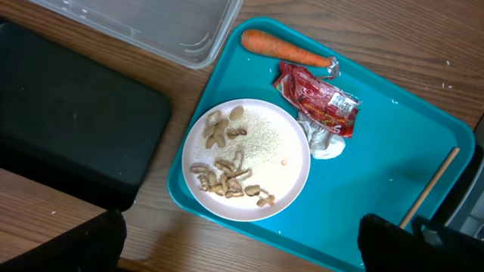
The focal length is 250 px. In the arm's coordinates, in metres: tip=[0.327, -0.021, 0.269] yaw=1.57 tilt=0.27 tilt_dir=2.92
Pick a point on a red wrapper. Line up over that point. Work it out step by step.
Red wrapper: pixel (318, 98)
Spot straight below the gripper: (230, 124)
Error right in the picture ≈ 0.124 m
Error up in the picture ≈ 0.039 m
Picture right, in the arm's axes = (cos(yaw), sin(yaw)) = (cos(1.57), sin(1.57)) = (0.001, 1.000)
Picture up, in the arm's axes = (-sin(yaw), cos(yaw)) = (-1.000, 0.001)
Move = error right · picture right + error up · picture up = 0.124 · (0.001, 1.000) + 0.039 · (-1.000, 0.001) = (-0.039, 0.124) m
Target = tip + move = (0.327, -0.021) + (-0.039, 0.124) = (0.288, 0.103) m
Length of the move = √((-0.039)² + 0.124²) = 0.130 m
Already lined up (within 0.02 m)? 0.130 ≥ 0.02, so no
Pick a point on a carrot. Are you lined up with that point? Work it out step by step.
Carrot: pixel (259, 41)
Spot straight below the gripper: (230, 124)
Error right in the picture ≈ 0.037 m
Error up in the picture ≈ 0.111 m
Picture right, in the arm's axes = (cos(yaw), sin(yaw)) = (cos(1.57), sin(1.57)) = (0.001, 1.000)
Picture up, in the arm's axes = (-sin(yaw), cos(yaw)) = (-1.000, 0.001)
Move = error right · picture right + error up · picture up = 0.037 · (0.001, 1.000) + 0.111 · (-1.000, 0.001) = (-0.111, 0.037) m
Target = tip + move = (0.327, -0.021) + (-0.111, 0.037) = (0.216, 0.016) m
Length of the move = √((-0.111)² + 0.037²) = 0.117 m
Lined up (within 0.02 m)? 0.117 ≥ 0.02, so no
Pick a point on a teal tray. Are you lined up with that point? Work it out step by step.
Teal tray: pixel (372, 180)
Spot straight below the gripper: (230, 124)
Error right in the picture ≈ 0.228 m
Error up in the picture ≈ -0.092 m
Picture right, in the arm's axes = (cos(yaw), sin(yaw)) = (cos(1.57), sin(1.57)) = (0.001, 1.000)
Picture up, in the arm's axes = (-sin(yaw), cos(yaw)) = (-1.000, 0.001)
Move = error right · picture right + error up · picture up = 0.228 · (0.001, 1.000) + (-0.092) · (-1.000, 0.001) = (0.092, 0.228) m
Target = tip + move = (0.327, -0.021) + (0.092, 0.228) = (0.419, 0.207) m
Length of the move = √(0.092² + 0.228²) = 0.246 m
Lined up (within 0.02 m)? 0.246 ≥ 0.02, so no
